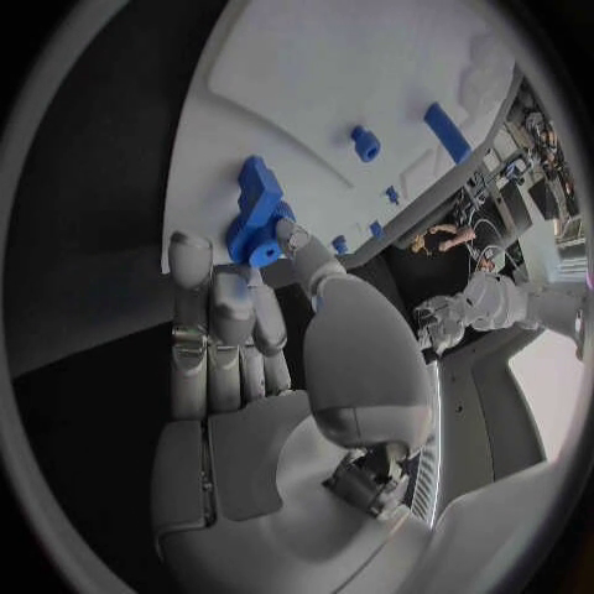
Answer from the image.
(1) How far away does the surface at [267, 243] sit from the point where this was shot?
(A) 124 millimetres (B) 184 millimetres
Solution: A
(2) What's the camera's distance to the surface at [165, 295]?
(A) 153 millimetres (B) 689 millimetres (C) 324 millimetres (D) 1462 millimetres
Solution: A
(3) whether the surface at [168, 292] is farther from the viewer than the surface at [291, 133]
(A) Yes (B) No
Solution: A
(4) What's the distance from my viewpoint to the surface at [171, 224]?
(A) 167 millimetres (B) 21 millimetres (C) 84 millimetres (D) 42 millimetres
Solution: C
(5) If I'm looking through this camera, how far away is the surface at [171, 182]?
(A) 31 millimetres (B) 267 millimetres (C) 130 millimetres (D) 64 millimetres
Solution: D
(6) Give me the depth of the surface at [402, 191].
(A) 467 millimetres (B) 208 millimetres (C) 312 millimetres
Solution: B
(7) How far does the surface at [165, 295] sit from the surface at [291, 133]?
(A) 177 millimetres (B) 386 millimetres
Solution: A
